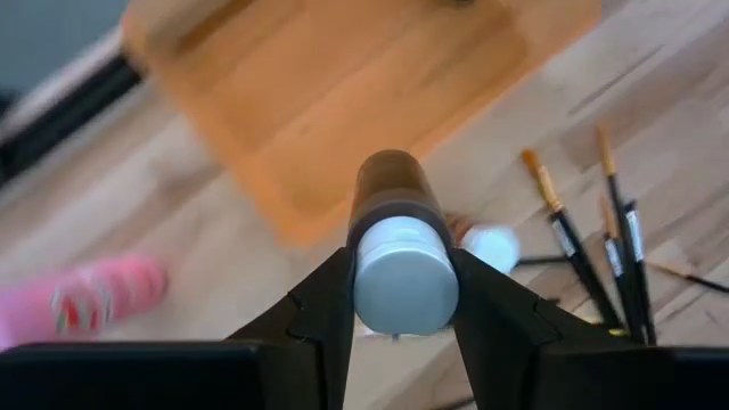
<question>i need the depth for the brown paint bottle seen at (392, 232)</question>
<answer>The brown paint bottle seen at (392, 232) sits about 0.092 m away.</answer>
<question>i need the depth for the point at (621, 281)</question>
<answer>The point at (621, 281) sits about 0.302 m away.</answer>
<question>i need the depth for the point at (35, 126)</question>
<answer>The point at (35, 126) sits about 0.276 m away.</answer>
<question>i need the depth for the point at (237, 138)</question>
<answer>The point at (237, 138) sits about 0.291 m away.</answer>
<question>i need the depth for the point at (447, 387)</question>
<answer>The point at (447, 387) sits about 0.306 m away.</answer>
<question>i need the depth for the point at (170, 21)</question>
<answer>The point at (170, 21) sits about 0.253 m away.</answer>
